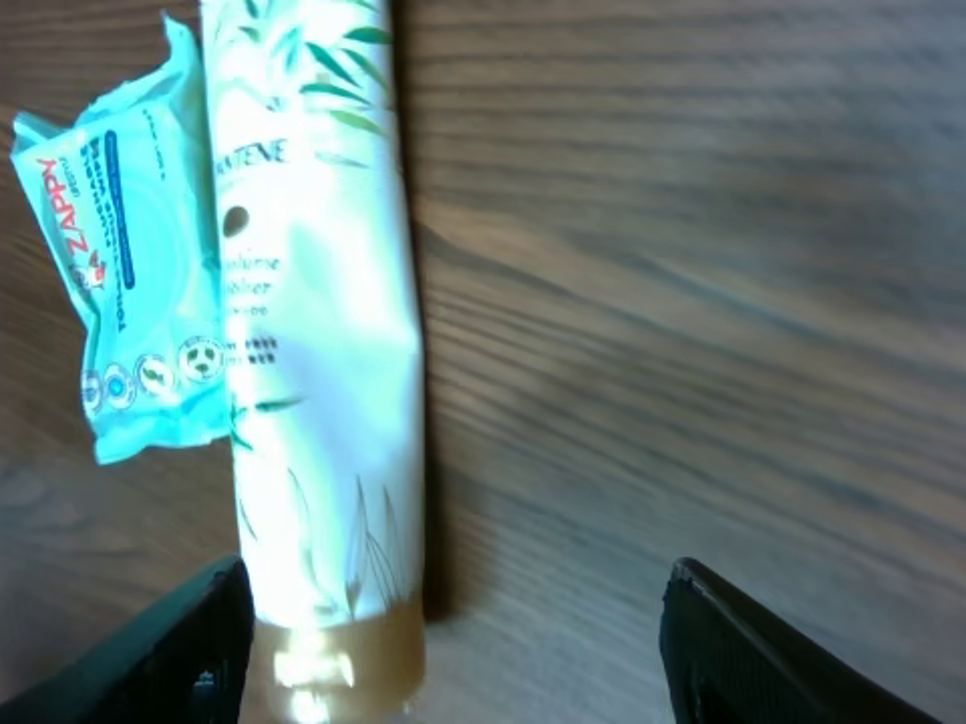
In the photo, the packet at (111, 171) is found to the left of the gripper.
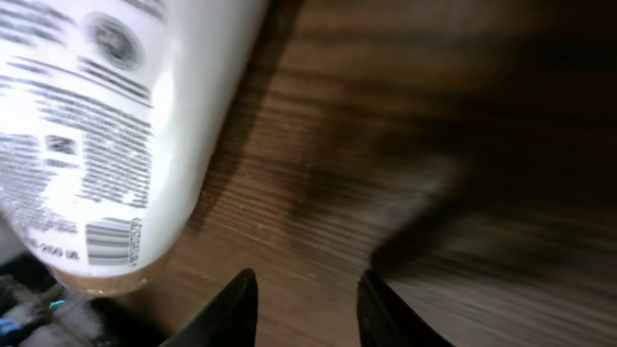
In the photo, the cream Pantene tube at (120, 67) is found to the left of the gripper.
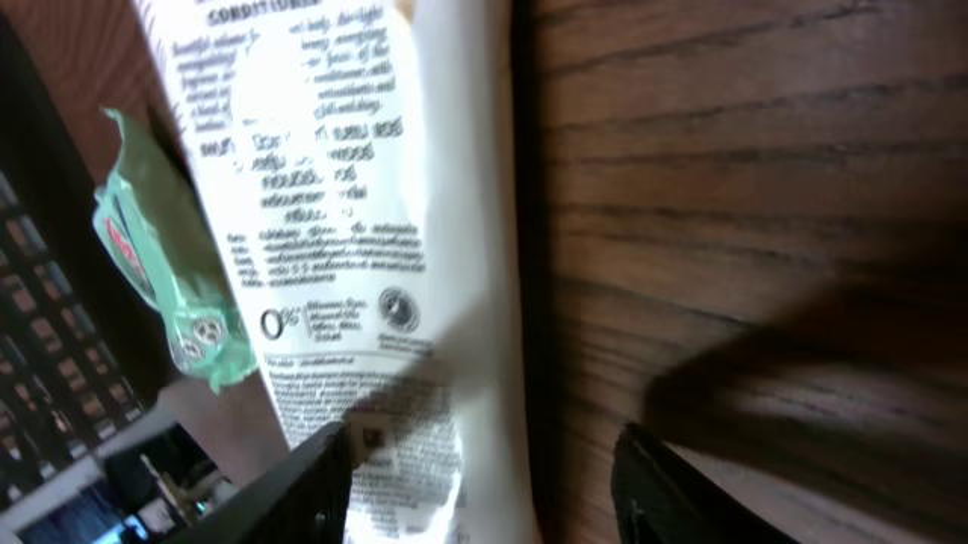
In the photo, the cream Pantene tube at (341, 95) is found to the left of the gripper.
